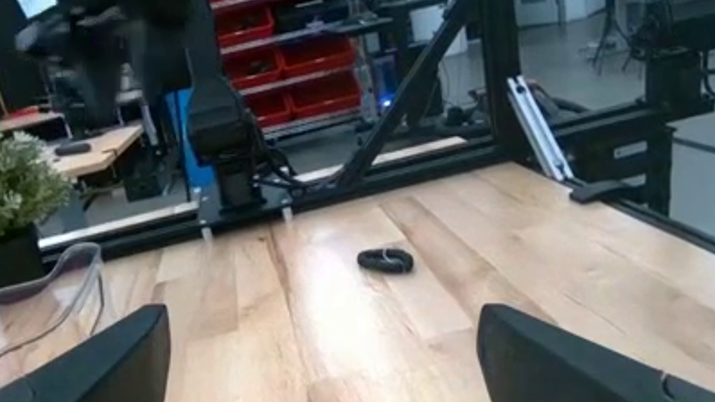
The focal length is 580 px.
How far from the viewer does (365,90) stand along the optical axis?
371.4cm

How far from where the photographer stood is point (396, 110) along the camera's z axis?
30.86 inches

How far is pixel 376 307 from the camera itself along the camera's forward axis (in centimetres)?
50.3

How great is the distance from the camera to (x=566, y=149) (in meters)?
0.828

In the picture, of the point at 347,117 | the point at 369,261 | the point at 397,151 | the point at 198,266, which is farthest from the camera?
the point at 347,117

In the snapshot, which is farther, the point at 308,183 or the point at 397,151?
the point at 397,151

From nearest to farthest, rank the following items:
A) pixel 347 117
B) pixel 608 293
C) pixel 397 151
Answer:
pixel 608 293, pixel 397 151, pixel 347 117

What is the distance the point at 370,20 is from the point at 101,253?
126.16 inches

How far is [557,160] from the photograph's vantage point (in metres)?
0.732

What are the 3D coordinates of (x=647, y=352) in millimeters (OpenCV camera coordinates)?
(183, 98, 393)

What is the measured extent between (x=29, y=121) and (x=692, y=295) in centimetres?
357.7

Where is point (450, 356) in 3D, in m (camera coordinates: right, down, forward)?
(0.064, 0.110, 0.419)

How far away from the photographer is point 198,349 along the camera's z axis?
482 mm

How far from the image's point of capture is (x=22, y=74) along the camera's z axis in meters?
3.598

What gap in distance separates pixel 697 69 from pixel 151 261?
740mm

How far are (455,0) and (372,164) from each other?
235mm

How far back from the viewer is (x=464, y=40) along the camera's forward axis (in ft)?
2.960

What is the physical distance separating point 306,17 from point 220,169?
3168 mm

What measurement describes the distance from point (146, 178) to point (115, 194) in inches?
5.60

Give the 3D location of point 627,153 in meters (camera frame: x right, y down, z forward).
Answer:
(0.361, -0.063, 0.848)

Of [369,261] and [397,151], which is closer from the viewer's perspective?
[369,261]

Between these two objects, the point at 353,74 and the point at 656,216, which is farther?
the point at 353,74

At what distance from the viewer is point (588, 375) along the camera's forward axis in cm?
8.0
